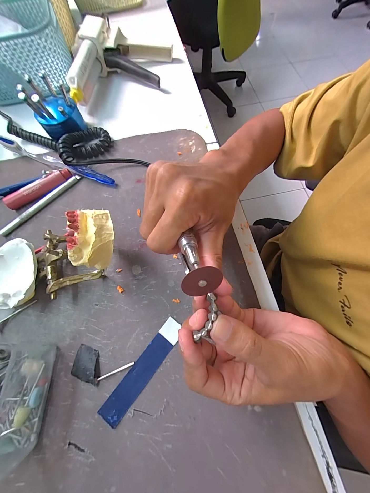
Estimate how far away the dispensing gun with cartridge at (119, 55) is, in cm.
32.7
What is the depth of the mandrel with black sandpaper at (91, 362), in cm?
18.8
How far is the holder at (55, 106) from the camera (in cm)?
27.7
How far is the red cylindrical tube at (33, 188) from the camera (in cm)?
26.0
